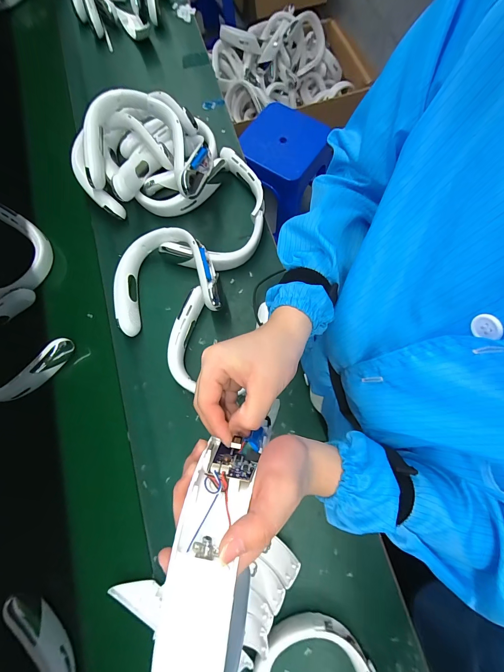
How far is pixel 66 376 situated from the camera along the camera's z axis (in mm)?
631

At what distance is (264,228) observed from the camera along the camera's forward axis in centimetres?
66.1

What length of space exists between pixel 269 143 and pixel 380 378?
113.5 centimetres

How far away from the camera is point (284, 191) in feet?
3.721

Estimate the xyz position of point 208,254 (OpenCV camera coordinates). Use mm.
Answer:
(-87, -163, 594)

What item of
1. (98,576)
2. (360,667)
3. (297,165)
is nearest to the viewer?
(360,667)

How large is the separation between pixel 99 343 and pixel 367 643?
2.401ft

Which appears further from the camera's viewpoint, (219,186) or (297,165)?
(297,165)

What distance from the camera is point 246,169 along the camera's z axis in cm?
64.9

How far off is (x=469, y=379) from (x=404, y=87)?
218mm

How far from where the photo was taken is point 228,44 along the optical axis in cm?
130.3

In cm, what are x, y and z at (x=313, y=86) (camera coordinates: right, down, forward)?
(32.4, -131.2, 155.8)

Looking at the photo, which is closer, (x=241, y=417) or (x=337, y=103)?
(x=241, y=417)

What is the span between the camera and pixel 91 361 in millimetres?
660

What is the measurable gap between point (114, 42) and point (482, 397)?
1.199 metres

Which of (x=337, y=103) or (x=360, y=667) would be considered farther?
(x=337, y=103)

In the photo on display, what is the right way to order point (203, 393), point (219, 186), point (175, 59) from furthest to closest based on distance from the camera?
point (175, 59)
point (219, 186)
point (203, 393)

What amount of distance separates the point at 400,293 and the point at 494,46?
0.154 m

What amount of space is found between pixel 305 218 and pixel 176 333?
34.4 cm

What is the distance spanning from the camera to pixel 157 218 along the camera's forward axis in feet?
2.269

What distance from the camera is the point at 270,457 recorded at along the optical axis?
0.681 feet

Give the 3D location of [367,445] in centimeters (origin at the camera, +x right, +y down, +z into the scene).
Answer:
(9.7, 9.1, 24.7)

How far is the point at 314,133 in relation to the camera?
1.111 m
